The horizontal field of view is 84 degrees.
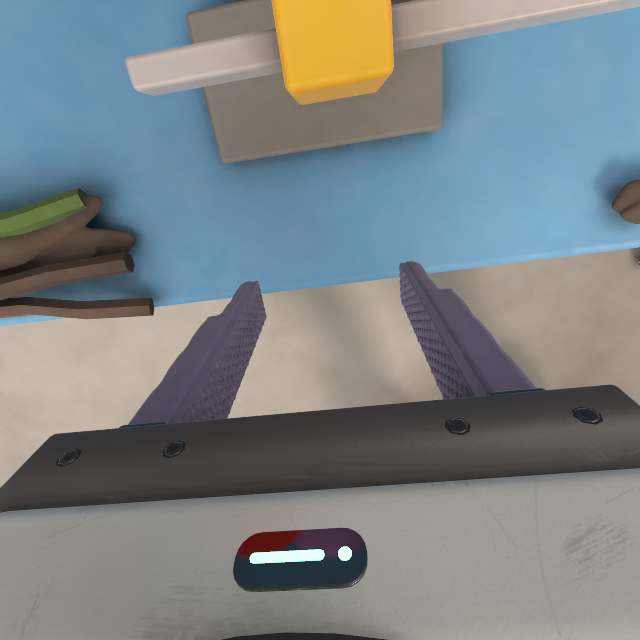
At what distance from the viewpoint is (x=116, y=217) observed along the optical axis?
1.114ft

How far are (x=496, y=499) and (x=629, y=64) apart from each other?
378 millimetres

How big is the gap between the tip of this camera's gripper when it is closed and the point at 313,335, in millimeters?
663

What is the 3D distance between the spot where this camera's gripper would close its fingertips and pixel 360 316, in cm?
64.0

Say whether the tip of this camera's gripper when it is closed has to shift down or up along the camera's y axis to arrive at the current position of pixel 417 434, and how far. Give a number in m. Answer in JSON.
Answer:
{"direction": "down", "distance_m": 0.039}

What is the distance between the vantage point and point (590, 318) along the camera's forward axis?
0.822 metres

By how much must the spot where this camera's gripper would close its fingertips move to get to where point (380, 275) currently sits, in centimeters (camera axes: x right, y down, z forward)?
(5.5, -2.8, 14.9)

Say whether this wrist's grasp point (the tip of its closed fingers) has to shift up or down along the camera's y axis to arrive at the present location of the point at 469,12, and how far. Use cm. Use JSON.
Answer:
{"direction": "up", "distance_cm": 13.2}

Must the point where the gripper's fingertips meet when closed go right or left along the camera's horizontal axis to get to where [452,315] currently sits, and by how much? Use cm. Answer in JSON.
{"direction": "right", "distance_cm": 4.4}

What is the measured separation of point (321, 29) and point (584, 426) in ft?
0.571

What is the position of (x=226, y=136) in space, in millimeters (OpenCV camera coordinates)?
(-75, -146, 283)

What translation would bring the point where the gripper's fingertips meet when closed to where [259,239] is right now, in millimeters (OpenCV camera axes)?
(-65, -61, 136)

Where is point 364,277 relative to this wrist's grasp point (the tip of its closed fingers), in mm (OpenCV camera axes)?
(39, -26, 151)

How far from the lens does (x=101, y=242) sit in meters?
0.337

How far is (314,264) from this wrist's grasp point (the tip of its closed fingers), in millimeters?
151

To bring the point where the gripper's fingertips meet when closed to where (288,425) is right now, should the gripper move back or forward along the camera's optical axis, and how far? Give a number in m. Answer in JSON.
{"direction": "back", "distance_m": 0.131}

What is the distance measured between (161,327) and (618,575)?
3.063ft

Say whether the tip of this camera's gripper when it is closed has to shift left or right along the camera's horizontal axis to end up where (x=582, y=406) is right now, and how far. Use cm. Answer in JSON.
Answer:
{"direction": "right", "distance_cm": 4.6}

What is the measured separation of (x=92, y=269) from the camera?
0.327 metres

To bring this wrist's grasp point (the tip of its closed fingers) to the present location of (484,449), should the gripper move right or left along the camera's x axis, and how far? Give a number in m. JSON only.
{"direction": "right", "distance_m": 0.024}
